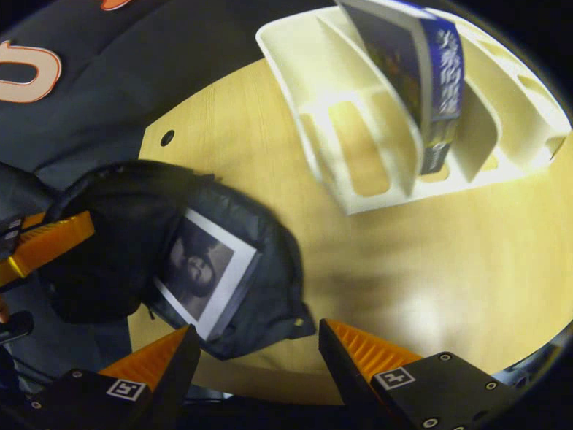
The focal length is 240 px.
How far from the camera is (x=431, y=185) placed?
255 millimetres

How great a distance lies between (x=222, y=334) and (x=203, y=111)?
0.523m

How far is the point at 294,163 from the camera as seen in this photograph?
33.9 cm

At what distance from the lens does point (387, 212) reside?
276mm

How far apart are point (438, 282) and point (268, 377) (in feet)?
0.951

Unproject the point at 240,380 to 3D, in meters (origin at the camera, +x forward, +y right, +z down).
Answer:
(0.293, -0.063, 0.314)

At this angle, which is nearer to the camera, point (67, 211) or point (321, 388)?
point (67, 211)

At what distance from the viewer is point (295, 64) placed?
252mm

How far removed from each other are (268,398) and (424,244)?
1.140ft

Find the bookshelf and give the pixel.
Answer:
(333, 56)

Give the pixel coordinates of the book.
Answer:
(439, 71)

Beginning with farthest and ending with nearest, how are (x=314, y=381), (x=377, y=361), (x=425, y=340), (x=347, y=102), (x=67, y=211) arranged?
(x=347, y=102), (x=314, y=381), (x=425, y=340), (x=67, y=211), (x=377, y=361)

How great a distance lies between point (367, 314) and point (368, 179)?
0.625 ft

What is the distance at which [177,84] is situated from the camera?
0.462m

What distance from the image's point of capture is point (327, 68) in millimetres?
269

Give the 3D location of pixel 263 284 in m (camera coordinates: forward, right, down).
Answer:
(0.268, -0.026, 0.094)

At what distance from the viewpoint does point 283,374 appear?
27.5 cm

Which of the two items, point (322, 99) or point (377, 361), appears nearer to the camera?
point (377, 361)

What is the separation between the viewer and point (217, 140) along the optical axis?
0.427m
